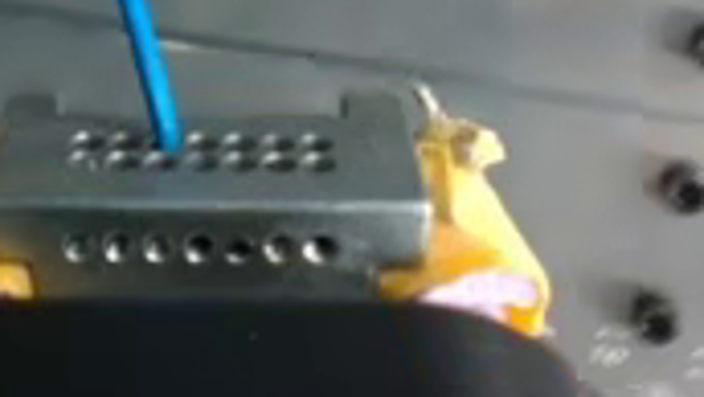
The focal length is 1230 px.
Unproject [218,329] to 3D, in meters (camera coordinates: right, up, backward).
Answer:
(-0.010, -0.009, -0.089)

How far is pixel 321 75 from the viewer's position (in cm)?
27.6

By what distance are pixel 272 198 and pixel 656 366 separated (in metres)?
0.187

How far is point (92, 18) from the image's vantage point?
0.915 ft

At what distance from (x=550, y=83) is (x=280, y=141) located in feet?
0.496

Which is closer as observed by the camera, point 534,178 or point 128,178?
point 128,178

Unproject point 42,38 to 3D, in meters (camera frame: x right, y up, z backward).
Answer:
(-0.072, 0.037, -0.282)

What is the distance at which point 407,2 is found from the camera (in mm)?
267

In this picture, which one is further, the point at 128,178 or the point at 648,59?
the point at 648,59

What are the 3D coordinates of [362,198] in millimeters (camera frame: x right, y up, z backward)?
(1, 0, -118)

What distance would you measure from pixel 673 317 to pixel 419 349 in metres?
0.199

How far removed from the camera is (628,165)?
0.271 meters

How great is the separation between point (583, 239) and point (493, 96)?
0.122ft

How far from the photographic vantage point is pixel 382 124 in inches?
5.14

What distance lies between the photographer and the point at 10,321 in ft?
0.286

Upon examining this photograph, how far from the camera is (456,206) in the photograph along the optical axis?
5.02 inches

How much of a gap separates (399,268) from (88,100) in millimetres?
181

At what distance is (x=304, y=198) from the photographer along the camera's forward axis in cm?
11.7

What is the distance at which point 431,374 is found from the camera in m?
0.086

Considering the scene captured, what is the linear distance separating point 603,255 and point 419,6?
6.7 cm

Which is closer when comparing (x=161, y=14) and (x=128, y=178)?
(x=128, y=178)
